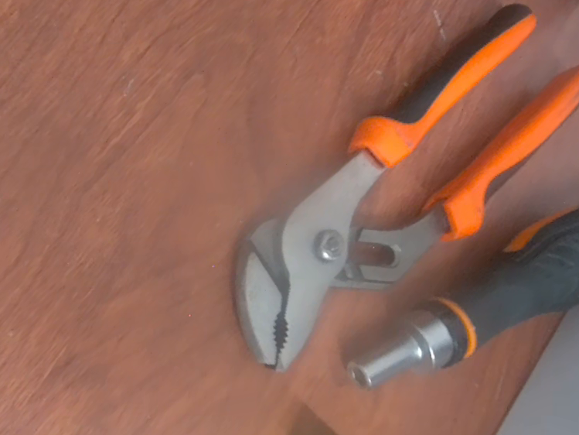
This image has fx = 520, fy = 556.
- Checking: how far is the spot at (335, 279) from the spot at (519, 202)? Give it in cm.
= 11.7
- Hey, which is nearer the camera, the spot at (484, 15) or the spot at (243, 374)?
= spot at (243, 374)
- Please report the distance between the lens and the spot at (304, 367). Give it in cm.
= 19.8
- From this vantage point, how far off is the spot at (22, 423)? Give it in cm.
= 14.1
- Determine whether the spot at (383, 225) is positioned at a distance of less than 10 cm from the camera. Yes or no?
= no
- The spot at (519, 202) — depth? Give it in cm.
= 27.2
